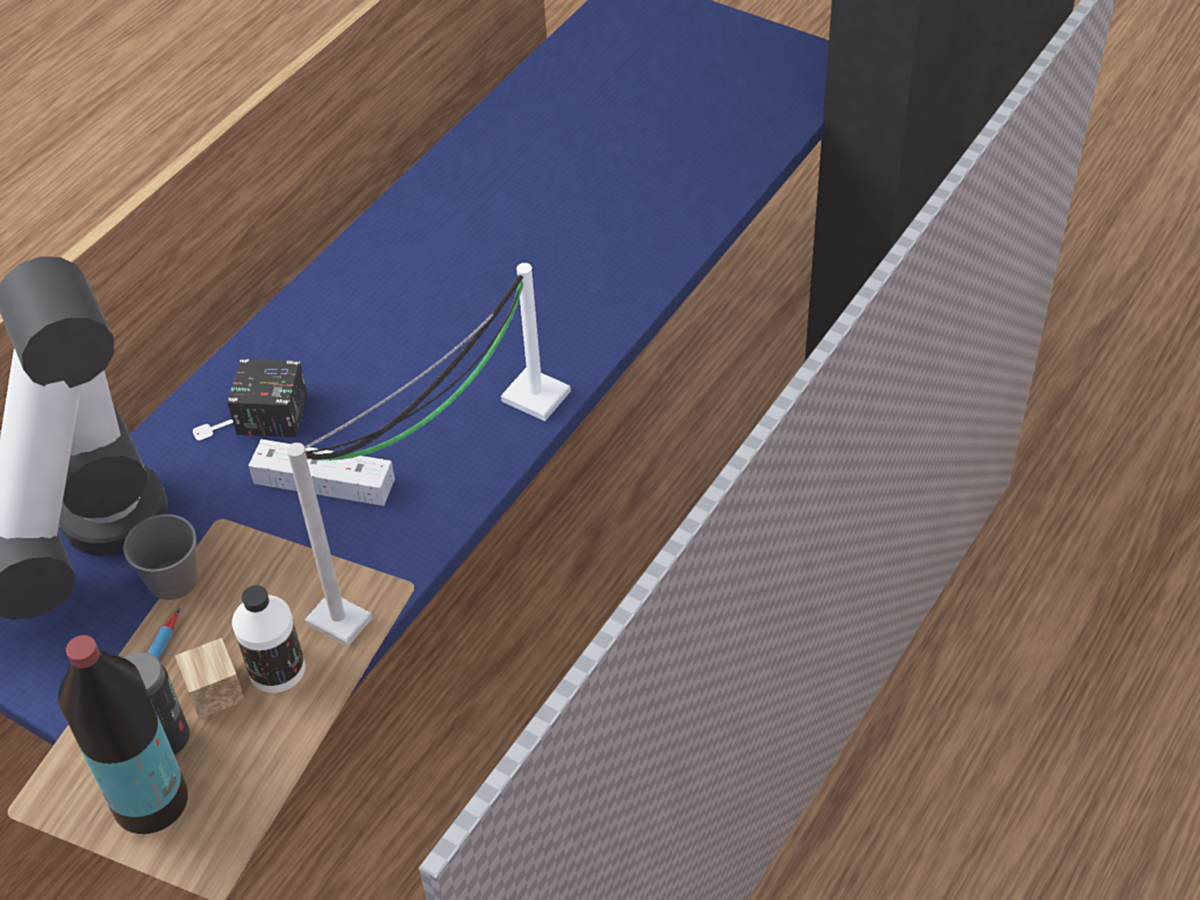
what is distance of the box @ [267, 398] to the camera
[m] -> 2.37
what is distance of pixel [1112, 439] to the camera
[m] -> 3.52
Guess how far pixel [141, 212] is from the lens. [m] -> 2.54
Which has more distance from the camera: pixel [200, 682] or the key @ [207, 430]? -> key @ [207, 430]
